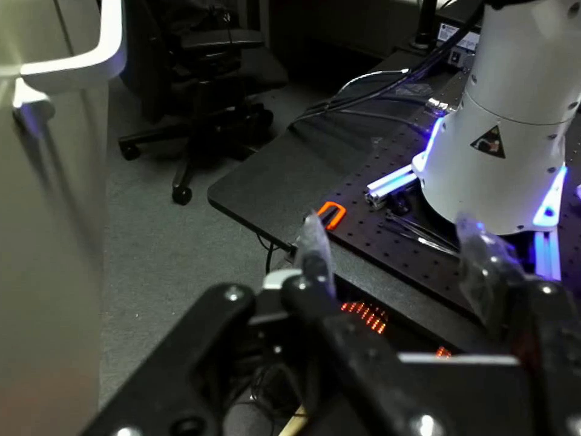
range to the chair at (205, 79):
142.1cm
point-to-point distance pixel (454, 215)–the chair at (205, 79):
110.1cm
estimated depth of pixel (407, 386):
7.6cm
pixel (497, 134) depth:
43.8cm
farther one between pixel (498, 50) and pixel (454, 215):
pixel (454, 215)
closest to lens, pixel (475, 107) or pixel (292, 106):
pixel (475, 107)
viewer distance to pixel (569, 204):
59.4cm
